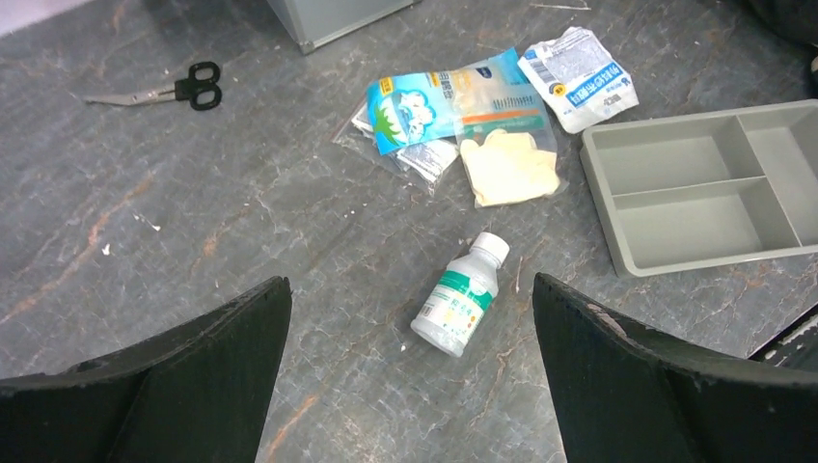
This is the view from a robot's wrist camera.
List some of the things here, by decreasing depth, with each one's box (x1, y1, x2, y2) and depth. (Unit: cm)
1. black-handled scissors: [83, 62, 222, 111]; 44.1 cm
2. white packet: [518, 27, 639, 133]; 42.2 cm
3. blue plastic package: [367, 48, 547, 155]; 40.2 cm
4. clear plastic bag: [333, 98, 458, 195]; 39.9 cm
5. beige glove: [460, 129, 560, 206]; 38.9 cm
6. gray divided tray: [581, 100, 818, 277]; 37.1 cm
7. white plastic bottle: [411, 232, 509, 358]; 31.2 cm

